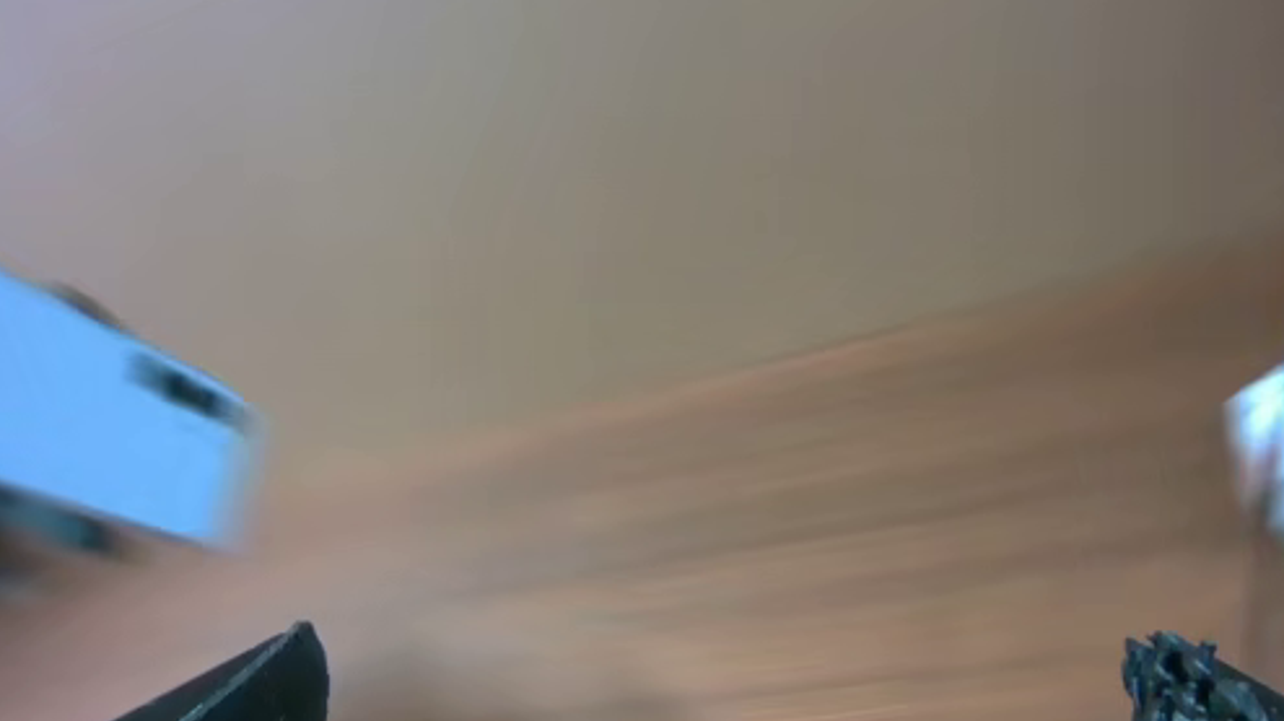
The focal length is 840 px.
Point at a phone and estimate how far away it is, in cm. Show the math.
Pixel: (63, 413)
Endpoints: (39, 498), (93, 316)
Span in pixels = sqrt((93 - 39)**2 + (498 - 316)**2) = 190 px
Real span ~ 6.9 cm
Depth = focal length * real span / span in pixels = 840 * 6.9 / 190 = 30.5 cm
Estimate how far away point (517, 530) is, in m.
0.560
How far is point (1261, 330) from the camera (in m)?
0.464
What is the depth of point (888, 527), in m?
0.426
